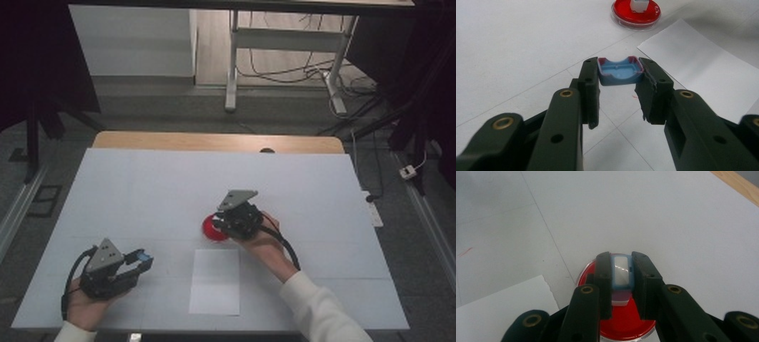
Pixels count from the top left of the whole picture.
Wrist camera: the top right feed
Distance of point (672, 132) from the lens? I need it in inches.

3.1

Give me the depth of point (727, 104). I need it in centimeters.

17.6

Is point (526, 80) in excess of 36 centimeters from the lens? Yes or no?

No

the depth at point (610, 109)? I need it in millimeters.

162

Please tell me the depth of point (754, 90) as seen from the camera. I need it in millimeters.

189

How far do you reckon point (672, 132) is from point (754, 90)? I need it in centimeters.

18.7

